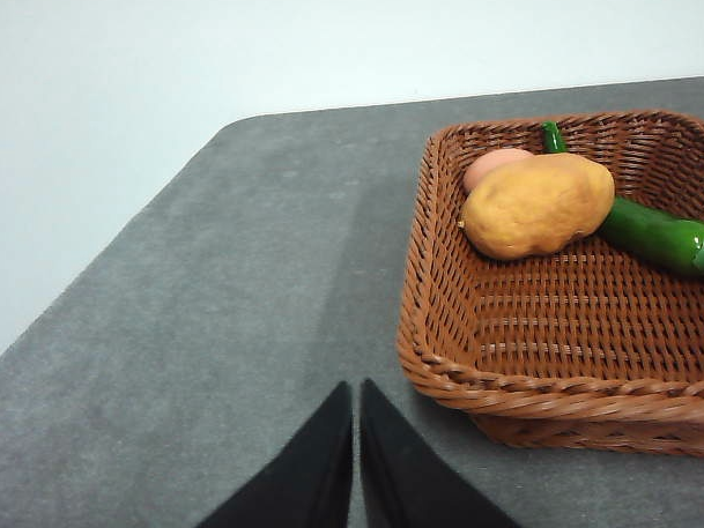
> depth from camera for the green pepper at (654,233)
Roughly 0.31m
> How far away does the surface at (382,47) sit from the point where this was shot?
Roughly 0.68m
> Give me the depth of the orange-yellow fruit at (539,205).
Roughly 0.31m
> Compute the depth of the surface at (49,150) in camera coordinates.
Roughly 0.79m
